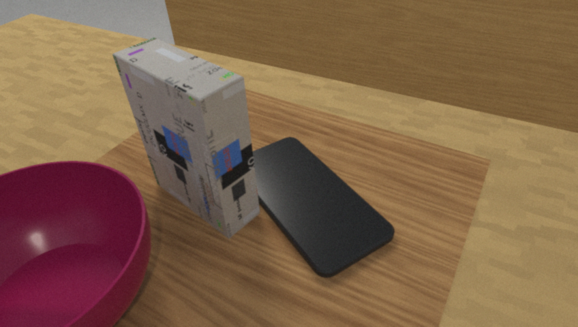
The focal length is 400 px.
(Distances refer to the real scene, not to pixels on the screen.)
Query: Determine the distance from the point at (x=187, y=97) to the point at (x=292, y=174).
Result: 133mm.
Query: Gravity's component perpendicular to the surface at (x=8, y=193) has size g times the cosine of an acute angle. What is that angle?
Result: 83°.
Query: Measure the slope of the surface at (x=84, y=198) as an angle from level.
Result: 66°.
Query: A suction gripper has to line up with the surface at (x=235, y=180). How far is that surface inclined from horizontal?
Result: 90°.
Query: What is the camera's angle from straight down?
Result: 49°.
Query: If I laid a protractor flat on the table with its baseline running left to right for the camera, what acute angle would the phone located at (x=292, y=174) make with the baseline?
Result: 57°.
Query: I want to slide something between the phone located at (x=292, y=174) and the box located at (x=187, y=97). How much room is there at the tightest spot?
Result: 4mm.
